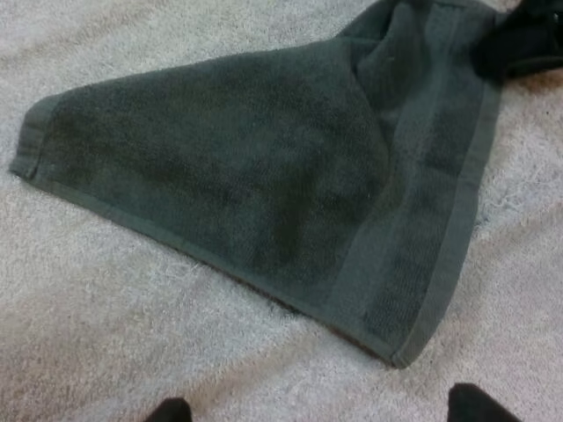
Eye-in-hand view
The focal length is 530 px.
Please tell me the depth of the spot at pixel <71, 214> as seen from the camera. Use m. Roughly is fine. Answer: 0.29 meters
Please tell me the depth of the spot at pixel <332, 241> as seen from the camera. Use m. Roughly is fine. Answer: 0.32 meters
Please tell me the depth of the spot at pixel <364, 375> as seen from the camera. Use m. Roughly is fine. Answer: 0.30 meters
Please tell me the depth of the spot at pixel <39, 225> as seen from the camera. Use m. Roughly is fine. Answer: 0.28 meters
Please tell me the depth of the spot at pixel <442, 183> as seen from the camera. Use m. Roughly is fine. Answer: 0.34 meters
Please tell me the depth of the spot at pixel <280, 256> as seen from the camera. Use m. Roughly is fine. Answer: 0.31 meters
